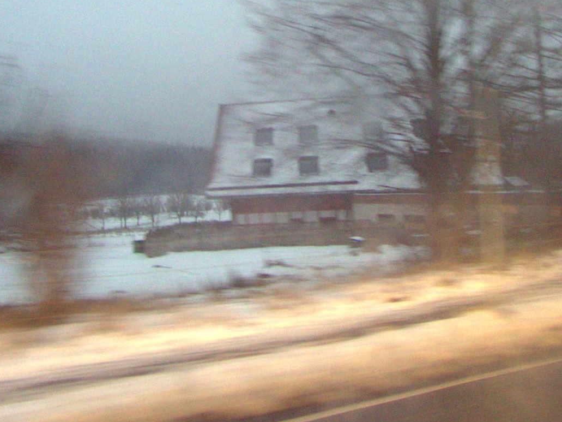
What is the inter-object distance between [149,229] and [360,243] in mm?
25109

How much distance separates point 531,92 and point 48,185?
9148 millimetres

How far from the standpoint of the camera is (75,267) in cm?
695

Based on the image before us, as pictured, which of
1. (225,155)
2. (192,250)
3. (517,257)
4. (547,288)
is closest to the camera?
(547,288)

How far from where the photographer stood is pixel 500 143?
33.4ft

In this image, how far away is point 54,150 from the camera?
6.59 meters

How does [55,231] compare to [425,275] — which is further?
[425,275]

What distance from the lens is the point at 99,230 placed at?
6.86 m

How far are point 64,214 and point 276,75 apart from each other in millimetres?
5608

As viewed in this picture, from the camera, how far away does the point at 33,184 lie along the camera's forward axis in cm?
644

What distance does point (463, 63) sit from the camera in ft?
43.2

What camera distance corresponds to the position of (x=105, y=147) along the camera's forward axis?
675cm

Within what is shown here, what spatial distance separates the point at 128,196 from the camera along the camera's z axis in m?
6.53

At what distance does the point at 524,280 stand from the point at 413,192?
300cm

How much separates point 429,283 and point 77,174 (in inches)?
216

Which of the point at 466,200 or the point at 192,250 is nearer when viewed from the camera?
the point at 466,200

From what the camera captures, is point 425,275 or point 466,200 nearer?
point 425,275

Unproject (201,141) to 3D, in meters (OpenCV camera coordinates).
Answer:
(-1.66, -1.39, 11.05)

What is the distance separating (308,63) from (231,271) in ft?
20.2

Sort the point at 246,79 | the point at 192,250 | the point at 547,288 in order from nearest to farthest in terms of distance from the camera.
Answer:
the point at 547,288, the point at 246,79, the point at 192,250

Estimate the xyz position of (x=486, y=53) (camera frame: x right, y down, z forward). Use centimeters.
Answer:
(470, -347, 1230)

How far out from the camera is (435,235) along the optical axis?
13940 mm

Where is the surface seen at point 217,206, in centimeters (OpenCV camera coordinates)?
(-142, -12, 1184)
